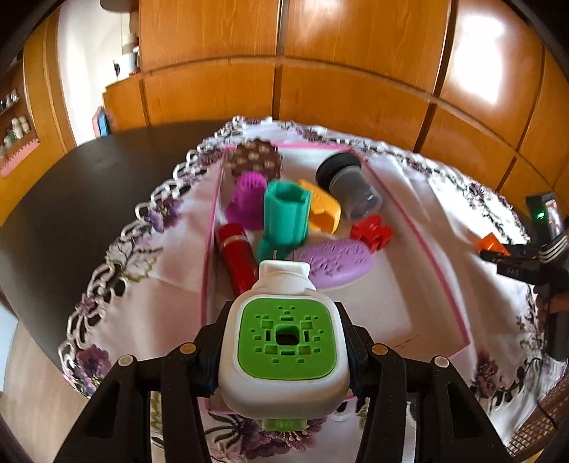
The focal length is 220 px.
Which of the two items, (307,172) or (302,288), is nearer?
(302,288)

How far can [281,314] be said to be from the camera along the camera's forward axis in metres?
0.09

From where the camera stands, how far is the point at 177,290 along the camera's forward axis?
0.539 feet

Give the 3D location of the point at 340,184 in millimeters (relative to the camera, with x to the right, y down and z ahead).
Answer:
(59, -66, 212)

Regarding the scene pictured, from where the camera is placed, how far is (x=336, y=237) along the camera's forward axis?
0.21m

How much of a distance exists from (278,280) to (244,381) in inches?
2.07

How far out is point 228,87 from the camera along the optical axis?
41.3 cm

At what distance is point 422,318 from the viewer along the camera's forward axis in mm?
156

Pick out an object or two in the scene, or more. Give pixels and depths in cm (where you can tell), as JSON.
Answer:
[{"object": "pink-rimmed box", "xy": [441, 274], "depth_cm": 15.3}, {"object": "red cylinder", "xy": [237, 258], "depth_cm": 16.0}, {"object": "brown ball", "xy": [254, 158], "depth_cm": 22.0}, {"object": "dark round table", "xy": [89, 185]}]

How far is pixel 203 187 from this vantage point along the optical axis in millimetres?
258

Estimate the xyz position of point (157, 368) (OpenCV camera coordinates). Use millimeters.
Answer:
(-48, 46, 65)

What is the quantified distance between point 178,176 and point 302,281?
0.863ft

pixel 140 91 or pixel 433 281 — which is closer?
pixel 433 281

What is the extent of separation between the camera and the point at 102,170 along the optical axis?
0.31 m

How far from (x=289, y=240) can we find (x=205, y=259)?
0.07 meters

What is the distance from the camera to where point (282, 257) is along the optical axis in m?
0.18

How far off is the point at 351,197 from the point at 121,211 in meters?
0.28

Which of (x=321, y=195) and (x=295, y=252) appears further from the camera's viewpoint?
(x=321, y=195)
